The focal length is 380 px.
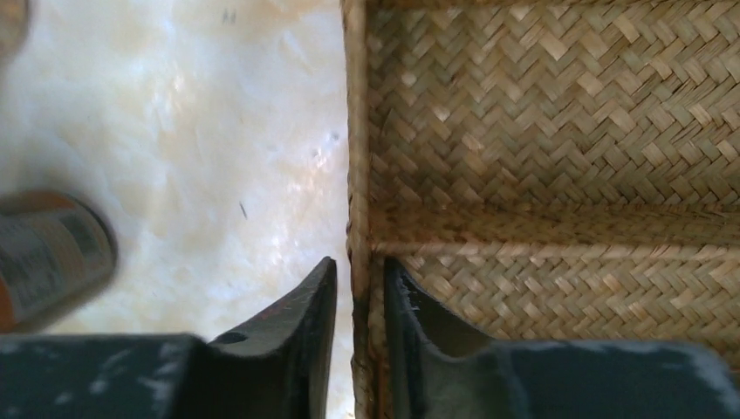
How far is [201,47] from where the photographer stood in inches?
6.35

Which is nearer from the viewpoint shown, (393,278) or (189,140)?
(393,278)

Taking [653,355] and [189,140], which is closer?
[653,355]

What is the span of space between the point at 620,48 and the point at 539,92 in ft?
0.117

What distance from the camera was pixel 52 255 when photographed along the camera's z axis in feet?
0.488

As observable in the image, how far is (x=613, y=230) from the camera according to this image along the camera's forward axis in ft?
0.448

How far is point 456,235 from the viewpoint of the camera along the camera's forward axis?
12.4 centimetres

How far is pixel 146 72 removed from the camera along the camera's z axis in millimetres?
165

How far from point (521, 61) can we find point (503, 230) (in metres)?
0.075

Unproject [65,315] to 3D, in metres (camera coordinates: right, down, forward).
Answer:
(-0.134, 0.045, 0.163)

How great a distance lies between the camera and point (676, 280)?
17.8 centimetres

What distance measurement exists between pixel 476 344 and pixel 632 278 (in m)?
0.154

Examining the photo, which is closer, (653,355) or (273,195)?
(653,355)

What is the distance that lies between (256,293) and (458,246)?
0.117m

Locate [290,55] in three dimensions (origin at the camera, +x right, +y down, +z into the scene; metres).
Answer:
(-0.034, -0.067, 0.161)

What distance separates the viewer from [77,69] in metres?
0.165

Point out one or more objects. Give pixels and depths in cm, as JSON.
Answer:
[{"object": "woven tray", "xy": [541, 131], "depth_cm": 16.3}]

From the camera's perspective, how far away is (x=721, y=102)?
15.7 cm
